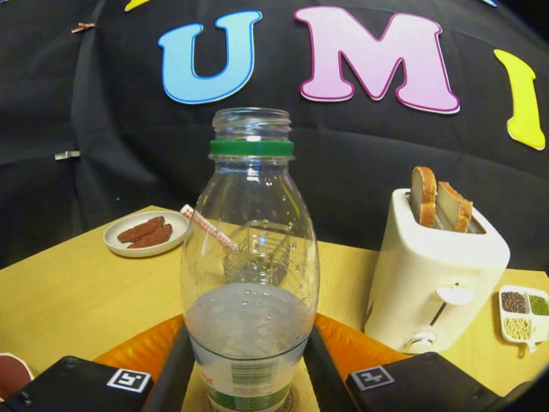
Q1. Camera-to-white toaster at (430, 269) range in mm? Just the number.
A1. 169

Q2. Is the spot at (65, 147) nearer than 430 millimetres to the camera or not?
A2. No

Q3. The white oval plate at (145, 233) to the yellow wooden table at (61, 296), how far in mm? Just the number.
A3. 250

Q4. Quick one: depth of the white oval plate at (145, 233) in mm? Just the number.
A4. 492

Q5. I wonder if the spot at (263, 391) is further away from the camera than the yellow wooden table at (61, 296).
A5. No

